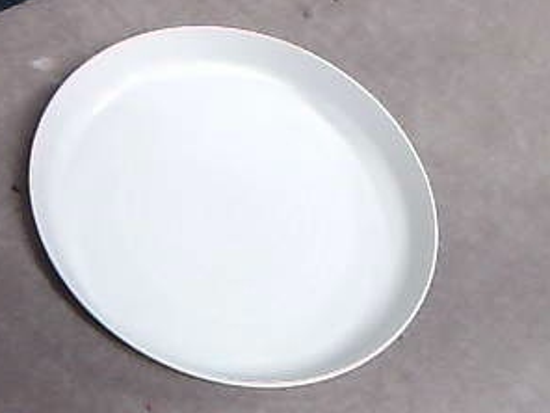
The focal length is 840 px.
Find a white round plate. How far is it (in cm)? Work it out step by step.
Position in the image: (233, 203)
Edge pixels: (44, 112), (422, 301)
Size in pixels = √((422 - 44)² + (301 - 112)²) = 423 px
Real size ≈ 18.8 cm
Distance from the camera = focal length × real size / size in pixels = 840 × 18.8 / 423 = 37.3 cm
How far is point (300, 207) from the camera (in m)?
0.406
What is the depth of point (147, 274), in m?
0.362
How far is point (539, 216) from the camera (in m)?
0.464
